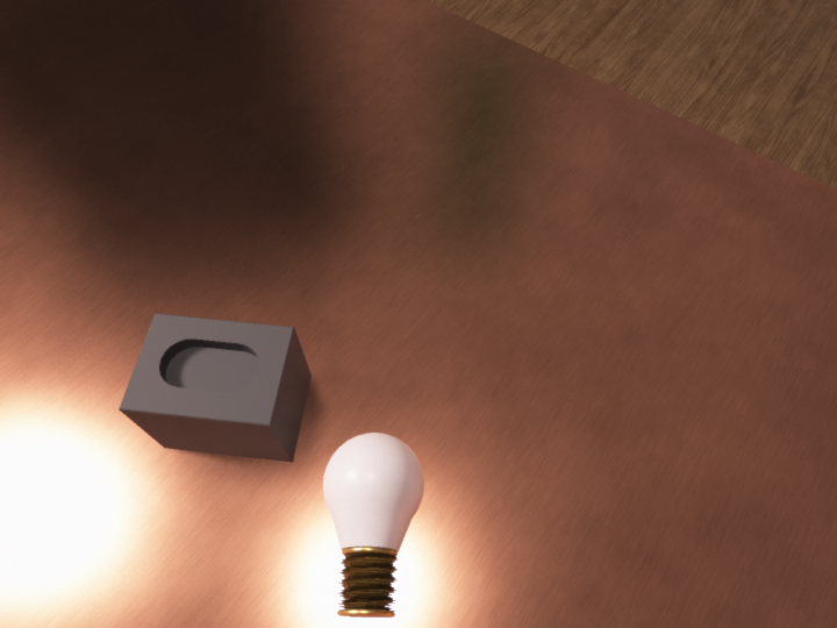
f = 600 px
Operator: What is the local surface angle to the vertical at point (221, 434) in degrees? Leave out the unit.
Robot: 0
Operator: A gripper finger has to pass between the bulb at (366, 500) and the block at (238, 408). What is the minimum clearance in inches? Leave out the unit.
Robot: 0.9
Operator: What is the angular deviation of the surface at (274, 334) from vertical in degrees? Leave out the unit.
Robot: 90
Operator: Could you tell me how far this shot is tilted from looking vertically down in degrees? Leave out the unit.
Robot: 30
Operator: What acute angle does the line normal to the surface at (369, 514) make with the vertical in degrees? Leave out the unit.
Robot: 21
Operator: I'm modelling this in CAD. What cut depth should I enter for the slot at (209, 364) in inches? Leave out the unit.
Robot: 0.3
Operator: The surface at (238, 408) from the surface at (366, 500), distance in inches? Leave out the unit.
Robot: 2.7
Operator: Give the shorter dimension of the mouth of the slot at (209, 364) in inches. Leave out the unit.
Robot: 1.0
